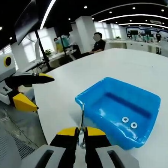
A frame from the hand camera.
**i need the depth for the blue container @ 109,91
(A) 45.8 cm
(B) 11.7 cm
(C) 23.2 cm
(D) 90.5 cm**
C

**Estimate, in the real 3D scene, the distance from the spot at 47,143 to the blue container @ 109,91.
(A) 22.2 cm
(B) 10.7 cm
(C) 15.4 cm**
A

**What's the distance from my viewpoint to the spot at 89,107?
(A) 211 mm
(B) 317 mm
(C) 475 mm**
A

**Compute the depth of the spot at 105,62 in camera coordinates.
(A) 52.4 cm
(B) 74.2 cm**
A

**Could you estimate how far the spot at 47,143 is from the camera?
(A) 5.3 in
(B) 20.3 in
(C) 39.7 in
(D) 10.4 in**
A

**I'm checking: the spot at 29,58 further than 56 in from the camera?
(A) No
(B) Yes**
B

